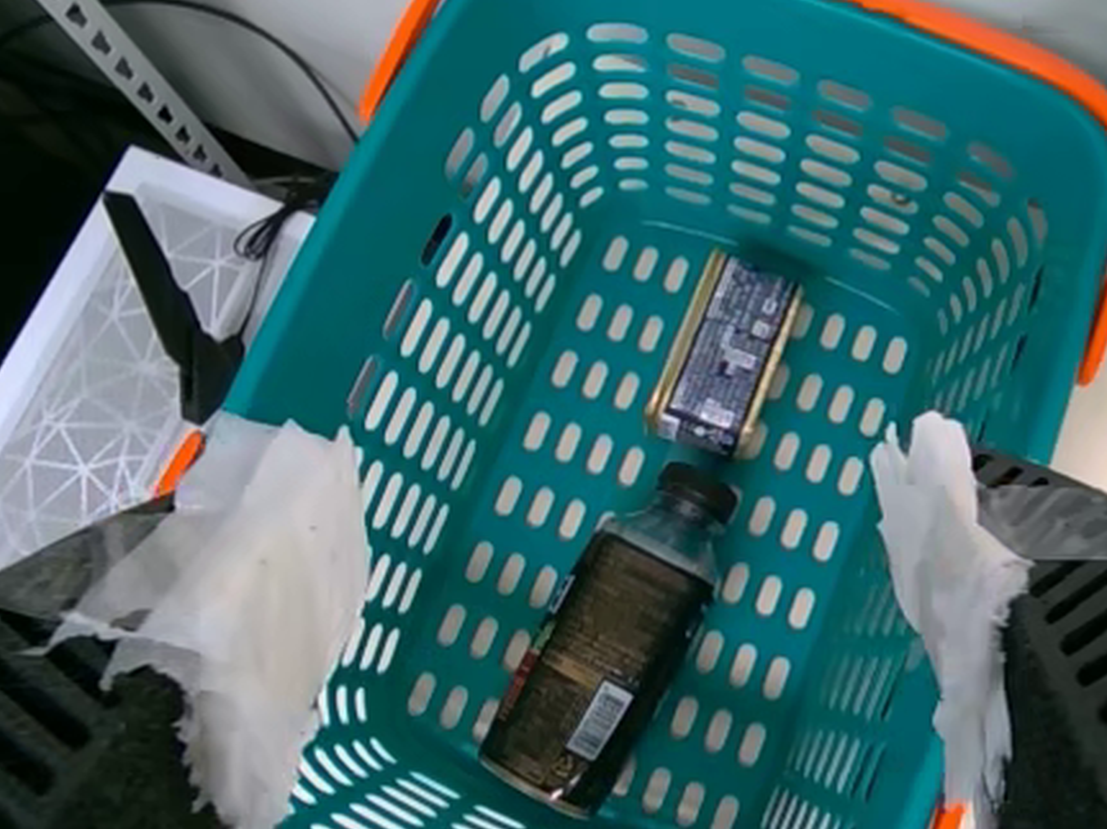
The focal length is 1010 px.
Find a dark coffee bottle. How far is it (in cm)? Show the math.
Pixel: (607, 668)
Edges: (529, 791), (708, 470)
Span in pixels = sqrt((708 - 529)^2 + (791 - 470)^2) = 368 px
Real span: about 16.6 cm
Distance = focal length * real span / span in pixels = 1010 * 16.6 / 368 = 45.6 cm
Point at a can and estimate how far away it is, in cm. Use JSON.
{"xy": [725, 350], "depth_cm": 49.2}
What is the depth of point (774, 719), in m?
0.508
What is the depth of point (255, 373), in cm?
33.7
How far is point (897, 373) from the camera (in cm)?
54.6
